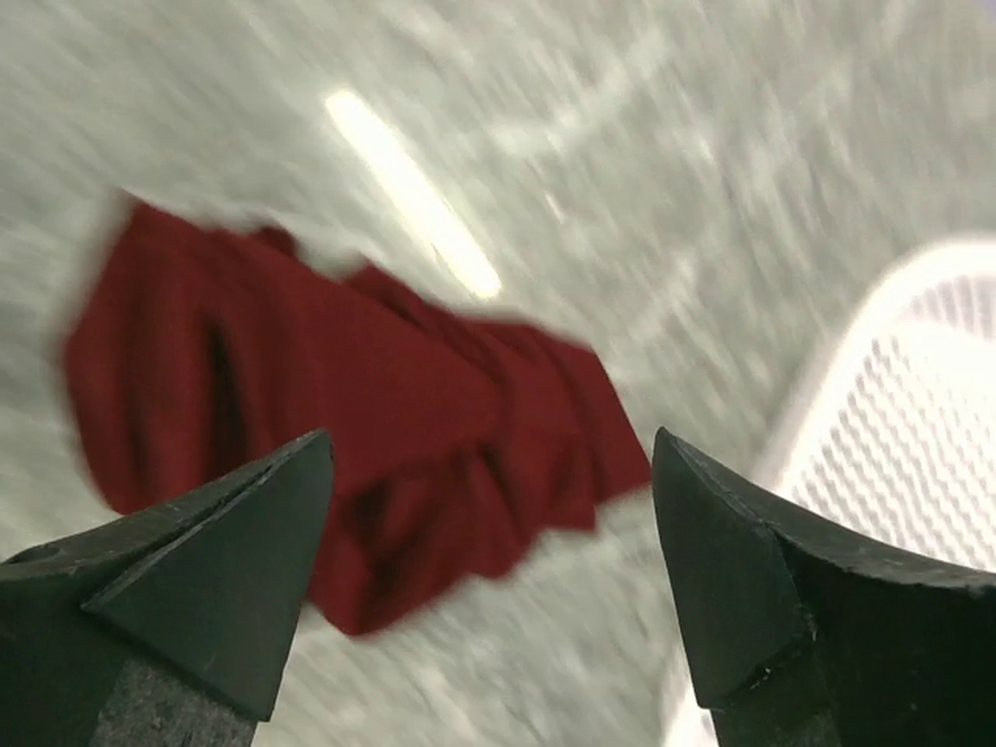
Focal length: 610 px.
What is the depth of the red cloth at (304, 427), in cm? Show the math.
True size ≈ 28.8 cm
Endpoints: (68, 337), (562, 527)
Apparent size = sqrt((562 - 68)^2 + (527 - 337)^2) = 529 px
Depth = focal length * true size / apparent size = 610 * 28.8 / 529 = 33.2 cm
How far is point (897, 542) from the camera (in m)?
0.38
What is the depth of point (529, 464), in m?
0.35
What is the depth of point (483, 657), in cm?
37.2
